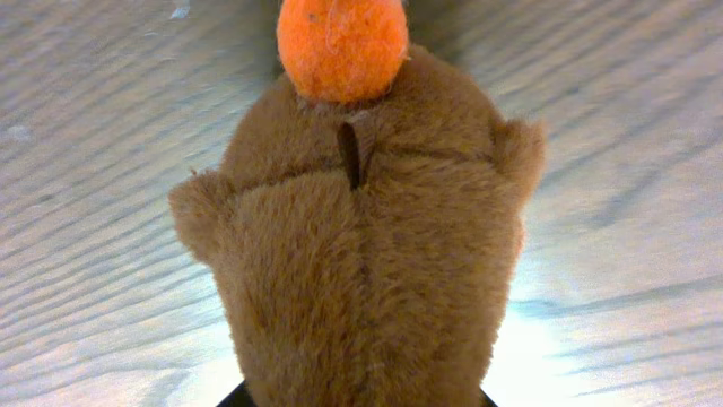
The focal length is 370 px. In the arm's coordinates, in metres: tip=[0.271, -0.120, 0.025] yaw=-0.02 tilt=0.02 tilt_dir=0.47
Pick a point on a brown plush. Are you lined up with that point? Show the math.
Brown plush: at (359, 260)
Going straight down, the gripper lands at: (356, 253)
Offset right in the image ≈ 0.000 m
Offset up in the image ≈ 0.038 m
Image right, in the arm's axes = (cos(yaw), sin(yaw)) = (cos(-0.02), sin(-0.02)) = (1.000, -0.020)
Image up, in the arm's axes = (-sin(yaw), cos(yaw)) = (0.020, 1.000)
Move = offset right × image right + offset up × image up = 0.000 × (1.000, -0.020) + 0.038 × (0.020, 1.000) = (0.001, 0.038) m
Target = tip + move = (0.271, -0.120) + (0.001, 0.038) = (0.272, -0.082) m
Distance to move = √(0.001² + 0.038²) = 0.038 m
Lined up (within 0.02 m)? 0.038 ≥ 0.02, so no
